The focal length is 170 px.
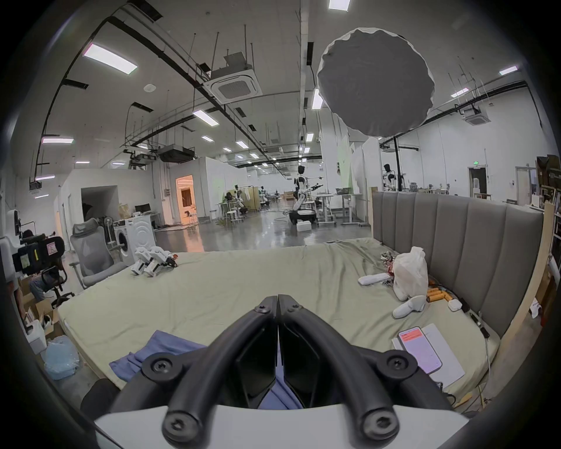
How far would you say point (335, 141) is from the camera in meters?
5.472

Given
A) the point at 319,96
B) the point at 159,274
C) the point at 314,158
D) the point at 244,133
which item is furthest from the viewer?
the point at 314,158

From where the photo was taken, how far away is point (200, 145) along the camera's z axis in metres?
6.856

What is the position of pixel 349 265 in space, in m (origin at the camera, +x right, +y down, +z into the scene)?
(0.354, 0.209, 0.794)

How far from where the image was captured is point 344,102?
0.932 meters

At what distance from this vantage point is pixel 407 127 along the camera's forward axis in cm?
82.9

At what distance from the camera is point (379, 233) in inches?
40.38

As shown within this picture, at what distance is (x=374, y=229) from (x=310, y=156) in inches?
258.20

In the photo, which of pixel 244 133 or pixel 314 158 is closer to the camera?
pixel 244 133

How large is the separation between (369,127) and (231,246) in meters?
2.965

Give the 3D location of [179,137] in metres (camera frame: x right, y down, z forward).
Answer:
(-4.561, -3.949, 5.912)

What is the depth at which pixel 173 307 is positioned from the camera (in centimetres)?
55.0

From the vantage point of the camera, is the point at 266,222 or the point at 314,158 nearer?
the point at 266,222

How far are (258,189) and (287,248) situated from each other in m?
6.378

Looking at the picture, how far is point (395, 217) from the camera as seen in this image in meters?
0.805

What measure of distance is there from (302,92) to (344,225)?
14.400ft

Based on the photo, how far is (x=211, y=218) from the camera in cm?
682.7

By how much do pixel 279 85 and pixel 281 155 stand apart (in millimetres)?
3250

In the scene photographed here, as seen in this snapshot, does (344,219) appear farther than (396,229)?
Yes

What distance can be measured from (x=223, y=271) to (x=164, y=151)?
23.153ft

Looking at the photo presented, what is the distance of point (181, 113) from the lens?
5.078 metres

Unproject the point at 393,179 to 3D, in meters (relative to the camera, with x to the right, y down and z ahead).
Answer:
(3.358, -1.369, 4.107)

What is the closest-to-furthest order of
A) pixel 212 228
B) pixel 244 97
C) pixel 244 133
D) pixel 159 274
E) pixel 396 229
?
pixel 396 229
pixel 159 274
pixel 244 97
pixel 212 228
pixel 244 133
